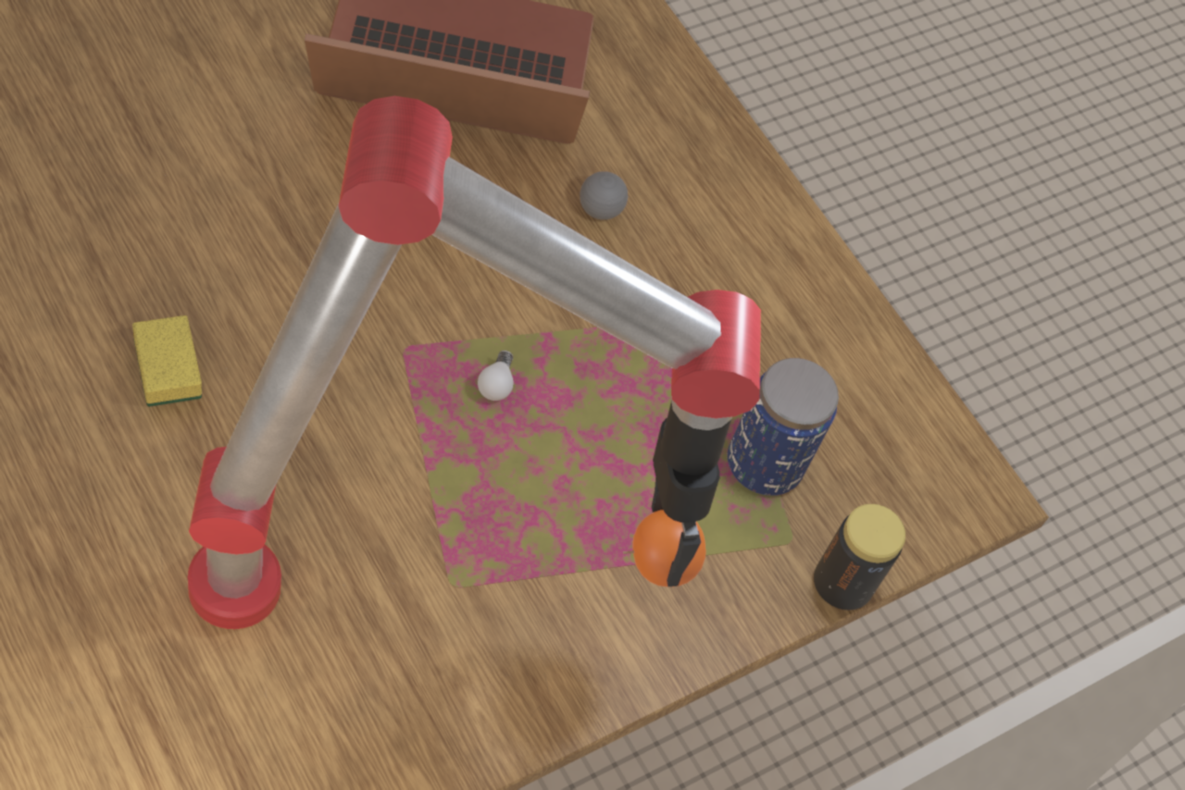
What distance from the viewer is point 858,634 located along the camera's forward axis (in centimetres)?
288.4

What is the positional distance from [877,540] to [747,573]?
0.536 feet

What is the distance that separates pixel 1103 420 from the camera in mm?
3188

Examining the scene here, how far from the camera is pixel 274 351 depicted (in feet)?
4.733

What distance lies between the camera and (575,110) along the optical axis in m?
2.061

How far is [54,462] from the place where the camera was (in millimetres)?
1865

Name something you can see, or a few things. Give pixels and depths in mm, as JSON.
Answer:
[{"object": "ball", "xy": [604, 195], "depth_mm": 2106}, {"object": "bulb", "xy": [497, 377], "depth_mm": 1962}]

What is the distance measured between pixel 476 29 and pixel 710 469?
3.049 feet

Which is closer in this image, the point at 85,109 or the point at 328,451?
the point at 328,451

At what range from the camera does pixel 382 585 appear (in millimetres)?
1853

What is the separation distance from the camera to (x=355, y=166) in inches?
48.20

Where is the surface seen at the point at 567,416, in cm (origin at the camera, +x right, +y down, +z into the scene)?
(-2.7, 2.4, 199.6)

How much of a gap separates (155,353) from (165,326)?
36mm

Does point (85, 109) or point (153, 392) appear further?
point (85, 109)

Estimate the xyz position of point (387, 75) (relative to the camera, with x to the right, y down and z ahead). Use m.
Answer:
(-0.232, -0.363, 2.056)

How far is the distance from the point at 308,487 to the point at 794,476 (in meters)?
0.518

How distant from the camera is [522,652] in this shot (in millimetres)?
1839

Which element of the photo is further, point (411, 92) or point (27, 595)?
point (411, 92)
